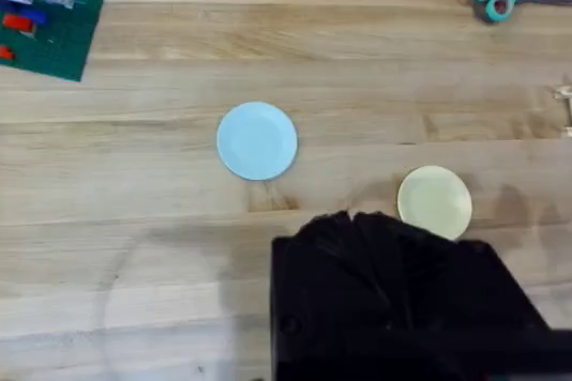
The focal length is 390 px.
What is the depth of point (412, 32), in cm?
62.3
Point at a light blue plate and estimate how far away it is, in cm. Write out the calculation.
Pixel: (257, 131)
Edge pixels: (216, 141), (297, 141)
Size in pixels = 297 - 216 = 81 px
True size: about 11.5 cm
Depth = focal length * true size / size in pixels = 390 * 11.5 / 81 = 55.4 cm
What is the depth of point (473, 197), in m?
0.591
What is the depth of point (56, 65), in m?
0.541
